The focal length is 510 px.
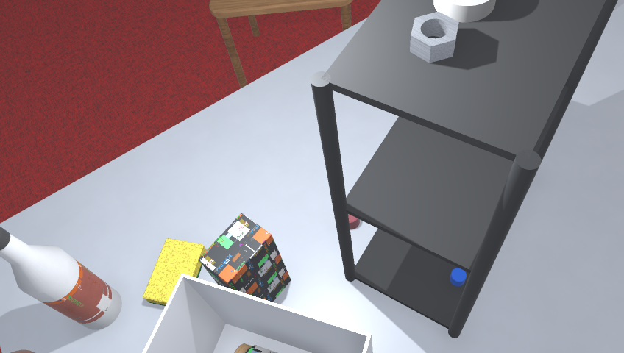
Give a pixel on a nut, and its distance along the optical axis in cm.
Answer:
(436, 29), 46.7 cm

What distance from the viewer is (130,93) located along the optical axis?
80.14 inches

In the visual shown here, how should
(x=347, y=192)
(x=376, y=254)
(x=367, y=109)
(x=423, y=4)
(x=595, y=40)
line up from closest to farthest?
1. (x=423, y=4)
2. (x=595, y=40)
3. (x=376, y=254)
4. (x=347, y=192)
5. (x=367, y=109)

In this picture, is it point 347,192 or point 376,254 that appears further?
point 347,192

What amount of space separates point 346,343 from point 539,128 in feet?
1.315

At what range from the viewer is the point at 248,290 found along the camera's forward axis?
0.769 meters

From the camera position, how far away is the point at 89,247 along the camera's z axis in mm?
973

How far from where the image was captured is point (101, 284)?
847 mm

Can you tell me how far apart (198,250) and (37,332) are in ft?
1.018

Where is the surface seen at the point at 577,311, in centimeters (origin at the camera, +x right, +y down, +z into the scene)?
(41.7, 21.2, 80.7)

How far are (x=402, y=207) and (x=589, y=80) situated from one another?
631 millimetres

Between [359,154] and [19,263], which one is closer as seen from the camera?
[19,263]

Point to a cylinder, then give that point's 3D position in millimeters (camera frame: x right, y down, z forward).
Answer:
[458, 276], at (235, 162, 827)

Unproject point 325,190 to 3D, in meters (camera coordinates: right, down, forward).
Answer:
(0.026, 0.026, 0.978)

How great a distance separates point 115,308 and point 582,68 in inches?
32.10

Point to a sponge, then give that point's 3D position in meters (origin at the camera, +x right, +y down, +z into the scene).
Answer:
(171, 268), at (-0.245, 0.161, 0.898)

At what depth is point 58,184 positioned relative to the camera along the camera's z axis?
183.8 centimetres

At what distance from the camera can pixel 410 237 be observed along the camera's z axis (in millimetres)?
635

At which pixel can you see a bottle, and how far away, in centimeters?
(61, 282), 74.0 centimeters

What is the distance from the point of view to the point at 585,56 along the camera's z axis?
67.2 cm

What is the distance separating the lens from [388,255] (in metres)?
0.883
